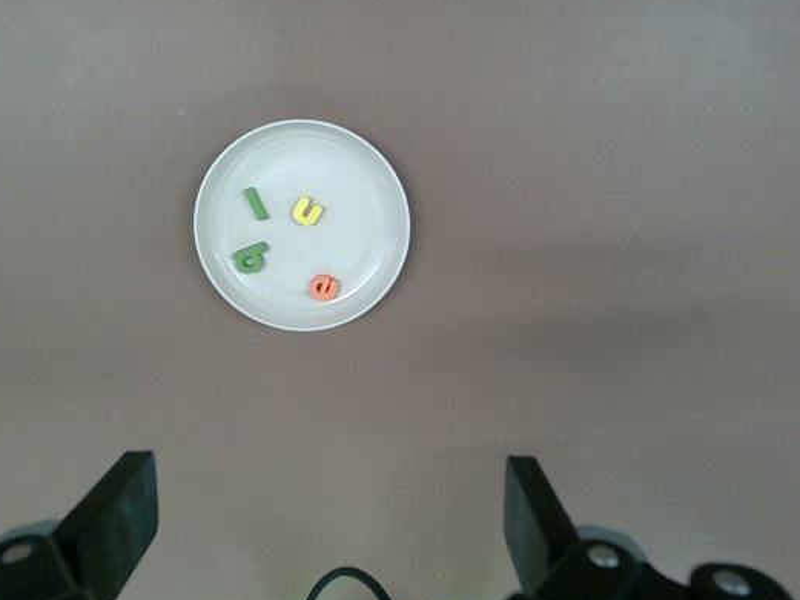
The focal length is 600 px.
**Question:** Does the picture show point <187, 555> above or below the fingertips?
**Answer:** Below

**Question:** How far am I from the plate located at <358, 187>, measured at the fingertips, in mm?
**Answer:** Approx. 416 millimeters

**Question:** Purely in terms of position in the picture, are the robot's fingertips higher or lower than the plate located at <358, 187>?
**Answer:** Lower

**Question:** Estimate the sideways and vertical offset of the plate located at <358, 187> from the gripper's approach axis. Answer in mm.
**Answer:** Left 1 millimeter, up 74 millimeters

